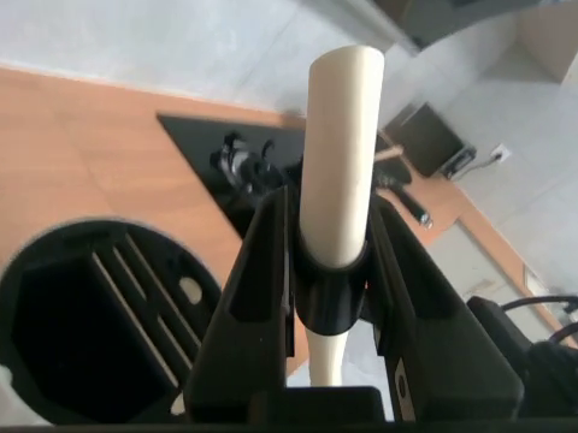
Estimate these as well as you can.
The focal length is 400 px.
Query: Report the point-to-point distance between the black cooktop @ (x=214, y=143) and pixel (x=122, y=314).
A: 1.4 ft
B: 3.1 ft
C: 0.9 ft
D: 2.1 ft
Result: D
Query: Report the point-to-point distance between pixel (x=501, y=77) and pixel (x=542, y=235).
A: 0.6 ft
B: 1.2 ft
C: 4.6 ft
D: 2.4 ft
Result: D
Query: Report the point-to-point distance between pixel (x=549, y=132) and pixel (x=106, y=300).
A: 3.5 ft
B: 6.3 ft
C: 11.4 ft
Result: B
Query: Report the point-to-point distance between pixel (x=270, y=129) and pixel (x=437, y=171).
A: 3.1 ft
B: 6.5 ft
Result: A
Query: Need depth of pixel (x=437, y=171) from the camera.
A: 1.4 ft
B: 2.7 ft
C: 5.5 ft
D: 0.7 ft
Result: C
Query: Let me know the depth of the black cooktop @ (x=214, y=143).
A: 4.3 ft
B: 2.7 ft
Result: B
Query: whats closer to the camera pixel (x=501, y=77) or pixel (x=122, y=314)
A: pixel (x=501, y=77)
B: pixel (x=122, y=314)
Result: B
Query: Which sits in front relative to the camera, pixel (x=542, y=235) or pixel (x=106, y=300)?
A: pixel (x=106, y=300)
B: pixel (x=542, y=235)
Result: A
